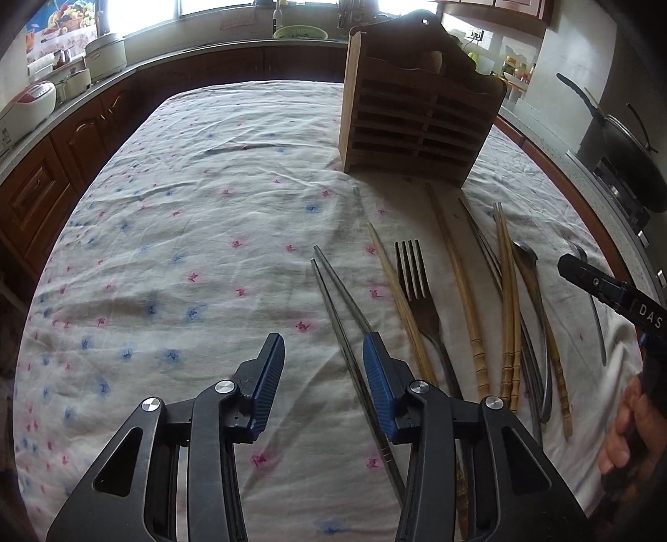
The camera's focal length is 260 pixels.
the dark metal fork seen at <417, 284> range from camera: 17 cm.
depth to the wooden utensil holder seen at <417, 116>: 19 cm.
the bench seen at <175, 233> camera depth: 17 cm.
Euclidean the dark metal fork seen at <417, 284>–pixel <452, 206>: 11 cm.
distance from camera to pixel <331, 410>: 12 cm.
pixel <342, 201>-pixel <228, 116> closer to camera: Pixel <342, 201>.
